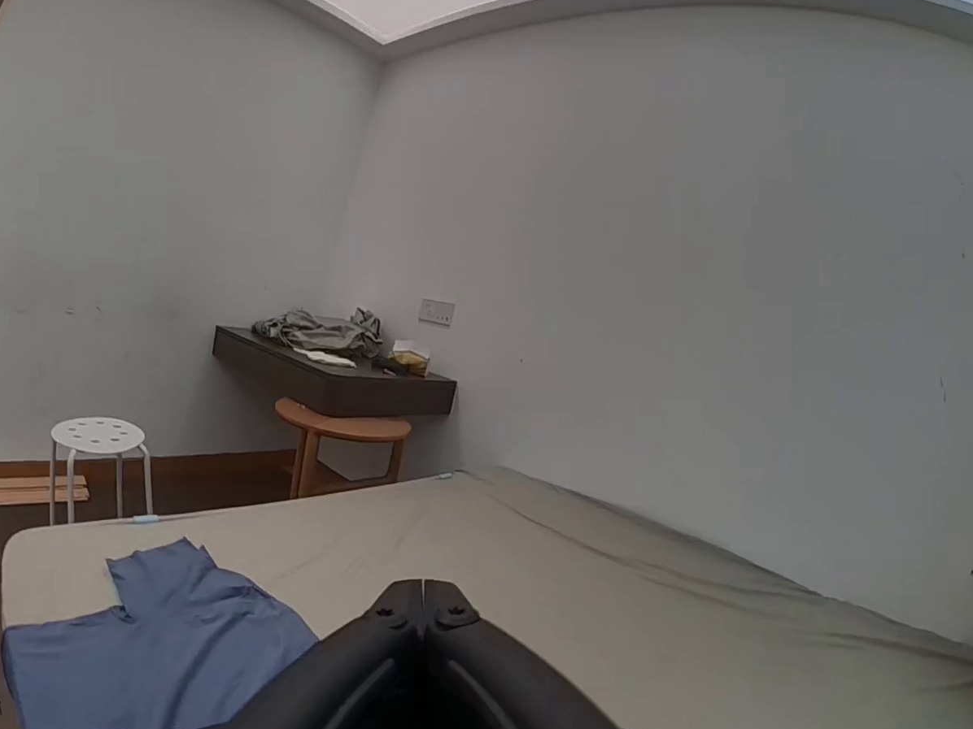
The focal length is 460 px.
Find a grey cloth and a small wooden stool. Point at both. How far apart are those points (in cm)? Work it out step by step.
Grey cloth: at (305, 331), depth ≈ 179.7 cm
Small wooden stool: at (310, 427), depth ≈ 128.4 cm
Difference in the image plane ≈ 37.3 cm
Depth difference = 179.7 - 128.4 = 51.3 cm
Distance = √(difference in the image plane² + depth difference²) = √(37.3² + 51.3²) = 63.4 cm
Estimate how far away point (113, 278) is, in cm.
158.1
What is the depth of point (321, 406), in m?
1.404
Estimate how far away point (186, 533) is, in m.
0.776
